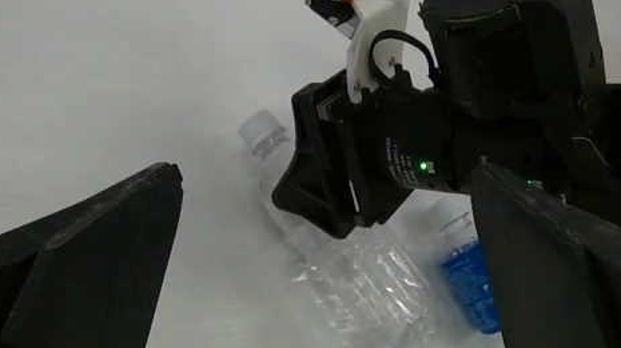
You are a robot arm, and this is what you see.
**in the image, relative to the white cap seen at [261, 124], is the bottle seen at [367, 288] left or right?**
Right

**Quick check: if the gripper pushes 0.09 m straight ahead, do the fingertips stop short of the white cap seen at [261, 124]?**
Yes

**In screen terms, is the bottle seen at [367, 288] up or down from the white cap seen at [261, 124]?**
Down

